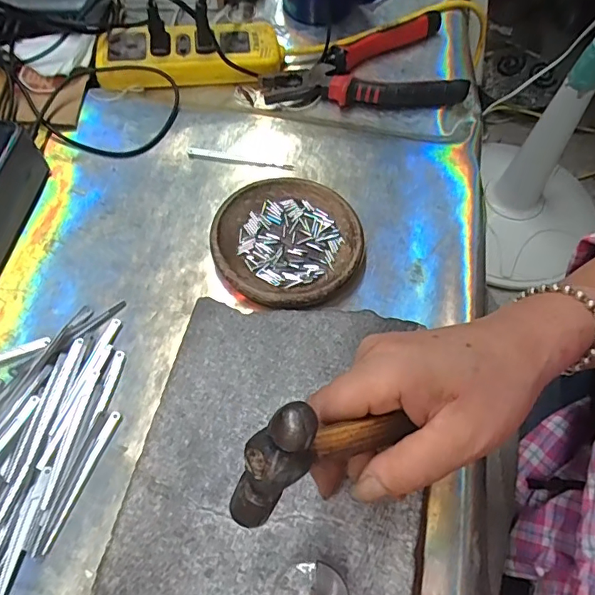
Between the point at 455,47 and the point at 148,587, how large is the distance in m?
0.55

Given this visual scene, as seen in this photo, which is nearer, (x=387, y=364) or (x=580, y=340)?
(x=387, y=364)

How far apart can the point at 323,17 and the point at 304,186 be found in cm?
24.2

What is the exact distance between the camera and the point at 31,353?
13.83 inches

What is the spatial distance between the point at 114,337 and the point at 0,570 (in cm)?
15.4

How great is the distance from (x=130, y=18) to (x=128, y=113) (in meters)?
0.16

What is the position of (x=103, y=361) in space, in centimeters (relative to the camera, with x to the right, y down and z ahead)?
(-13.6, 4.5, 35.1)

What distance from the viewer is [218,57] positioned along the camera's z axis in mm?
465

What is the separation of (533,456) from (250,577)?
0.872 ft

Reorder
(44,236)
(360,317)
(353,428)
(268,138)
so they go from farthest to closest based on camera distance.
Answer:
(268,138), (44,236), (360,317), (353,428)

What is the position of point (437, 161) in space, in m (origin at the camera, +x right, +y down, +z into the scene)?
(0.124, -0.120, 0.442)

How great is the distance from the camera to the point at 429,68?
51.4cm

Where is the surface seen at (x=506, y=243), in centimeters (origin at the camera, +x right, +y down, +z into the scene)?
(40.7, -10.4, 97.6)

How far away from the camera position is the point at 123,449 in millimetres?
328

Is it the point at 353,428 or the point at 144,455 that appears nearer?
the point at 353,428

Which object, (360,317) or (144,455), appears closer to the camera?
(144,455)

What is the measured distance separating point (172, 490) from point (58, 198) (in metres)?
0.28

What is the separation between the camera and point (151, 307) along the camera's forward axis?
1.236 ft

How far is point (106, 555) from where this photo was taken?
0.822ft

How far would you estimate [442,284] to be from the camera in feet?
1.27

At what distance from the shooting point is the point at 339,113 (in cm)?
48.3

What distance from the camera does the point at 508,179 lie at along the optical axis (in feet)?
3.32

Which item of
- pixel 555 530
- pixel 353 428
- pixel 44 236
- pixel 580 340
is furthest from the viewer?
pixel 44 236
